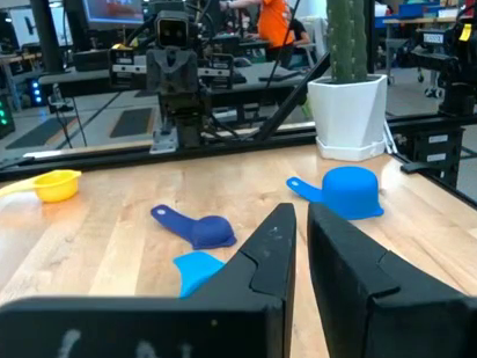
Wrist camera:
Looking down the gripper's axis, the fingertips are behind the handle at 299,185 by 415 mm.
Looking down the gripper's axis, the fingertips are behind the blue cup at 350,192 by 334 mm.
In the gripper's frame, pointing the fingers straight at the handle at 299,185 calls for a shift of 36 mm to the right and 169 mm down.
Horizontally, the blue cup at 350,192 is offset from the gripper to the right.
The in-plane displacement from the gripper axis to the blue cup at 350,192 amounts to 93 mm to the right and 143 mm down.
